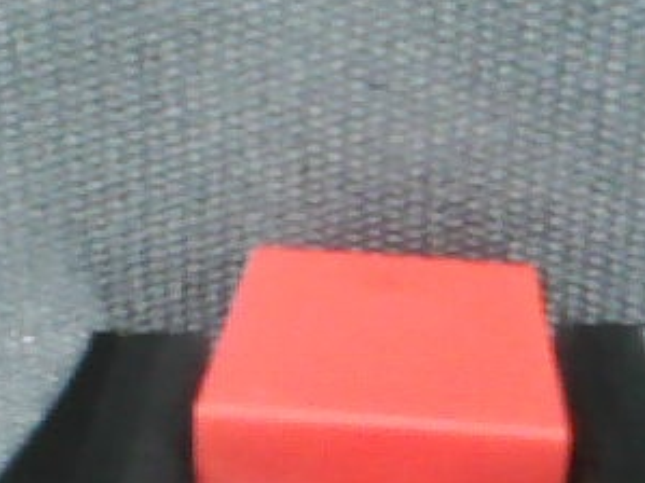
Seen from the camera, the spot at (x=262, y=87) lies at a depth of 12.5 cm.
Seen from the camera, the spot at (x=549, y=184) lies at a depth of 12.6 cm.
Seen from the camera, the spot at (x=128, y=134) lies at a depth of 12.9 cm.
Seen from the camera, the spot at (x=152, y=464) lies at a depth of 9.1 cm.
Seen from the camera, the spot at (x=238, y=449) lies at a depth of 9.1 cm.
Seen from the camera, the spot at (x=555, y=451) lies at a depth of 9.0 cm.
